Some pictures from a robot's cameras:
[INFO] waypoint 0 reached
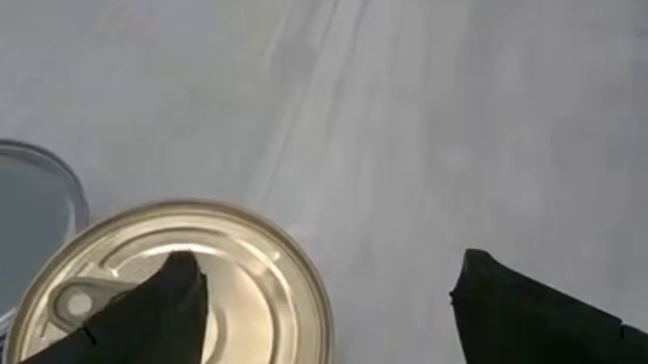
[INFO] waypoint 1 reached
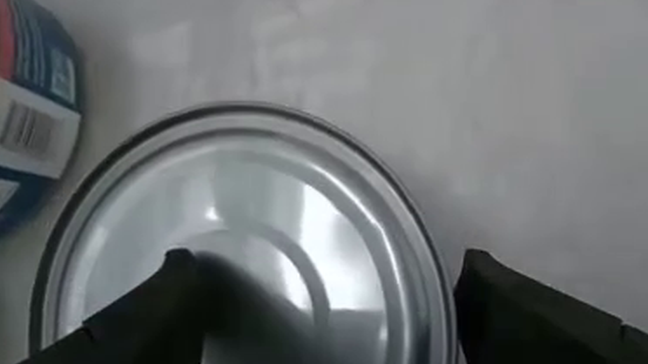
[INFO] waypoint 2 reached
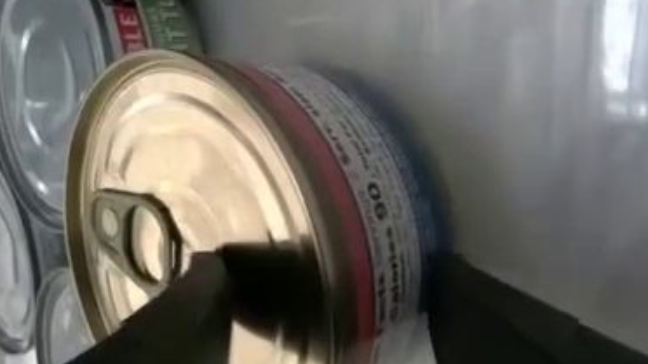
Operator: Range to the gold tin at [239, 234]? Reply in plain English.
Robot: Roughly 9.4 cm.
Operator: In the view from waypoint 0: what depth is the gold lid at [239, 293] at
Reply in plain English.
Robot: Approximately 15.8 cm.
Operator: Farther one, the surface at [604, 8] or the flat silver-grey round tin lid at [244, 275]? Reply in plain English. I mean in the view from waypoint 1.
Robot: The surface at [604, 8], I'd say.
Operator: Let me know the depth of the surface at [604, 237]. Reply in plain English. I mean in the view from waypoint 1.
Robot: It's 12.6 cm away.
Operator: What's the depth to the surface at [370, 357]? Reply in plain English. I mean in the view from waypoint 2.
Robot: The depth is 9.3 cm.
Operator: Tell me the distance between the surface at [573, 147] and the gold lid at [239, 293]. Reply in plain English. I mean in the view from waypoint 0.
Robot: I get 17.8 cm.
